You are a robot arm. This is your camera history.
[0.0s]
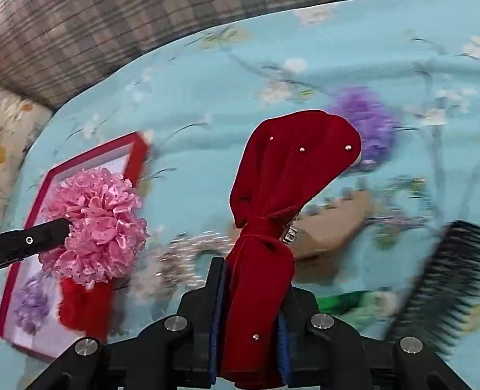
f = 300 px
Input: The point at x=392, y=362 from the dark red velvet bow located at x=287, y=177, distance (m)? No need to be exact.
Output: 0.09 metres.
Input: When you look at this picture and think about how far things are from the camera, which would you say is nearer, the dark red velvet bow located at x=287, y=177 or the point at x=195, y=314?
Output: The point at x=195, y=314.
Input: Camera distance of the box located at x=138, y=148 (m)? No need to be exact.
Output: 0.36 metres.
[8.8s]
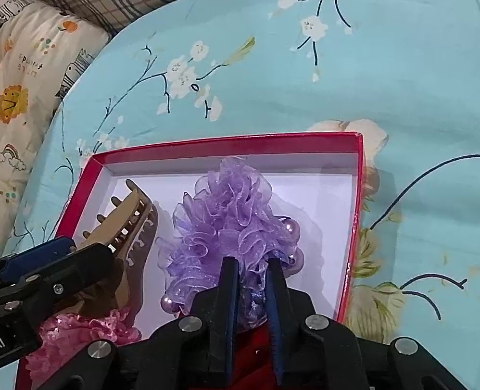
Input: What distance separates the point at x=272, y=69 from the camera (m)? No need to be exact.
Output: 0.18 metres.
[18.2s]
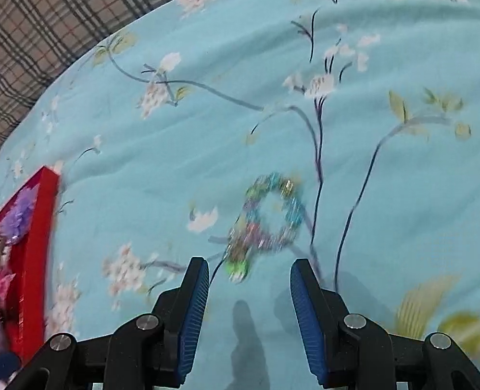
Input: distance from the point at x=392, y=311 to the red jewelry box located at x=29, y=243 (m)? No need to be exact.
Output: 0.34 metres.
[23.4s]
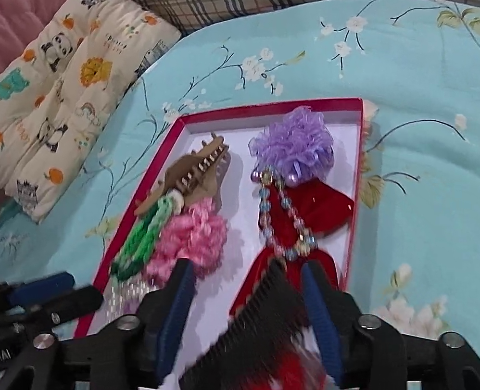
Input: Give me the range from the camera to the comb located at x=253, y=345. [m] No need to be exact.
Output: 0.16 metres.
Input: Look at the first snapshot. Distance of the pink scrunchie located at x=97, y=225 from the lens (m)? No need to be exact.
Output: 0.20 metres.
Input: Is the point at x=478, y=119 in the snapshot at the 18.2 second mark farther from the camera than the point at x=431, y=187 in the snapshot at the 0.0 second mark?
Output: No.
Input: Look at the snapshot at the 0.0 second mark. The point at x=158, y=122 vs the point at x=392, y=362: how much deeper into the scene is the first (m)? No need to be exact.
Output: 0.32 metres.
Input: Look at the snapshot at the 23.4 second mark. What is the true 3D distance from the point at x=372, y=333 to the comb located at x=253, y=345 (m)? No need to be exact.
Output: 0.11 metres.
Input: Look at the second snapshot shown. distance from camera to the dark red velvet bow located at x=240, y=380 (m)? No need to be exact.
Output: 0.11 metres.
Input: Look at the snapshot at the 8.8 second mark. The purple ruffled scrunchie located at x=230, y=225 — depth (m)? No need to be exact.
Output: 0.13 metres.
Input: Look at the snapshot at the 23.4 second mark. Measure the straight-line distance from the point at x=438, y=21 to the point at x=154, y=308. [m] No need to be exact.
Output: 0.37 metres.
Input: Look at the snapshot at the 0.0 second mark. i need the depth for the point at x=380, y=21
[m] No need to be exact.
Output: 0.30 metres.
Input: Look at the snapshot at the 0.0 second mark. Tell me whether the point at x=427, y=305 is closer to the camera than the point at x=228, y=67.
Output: Yes.
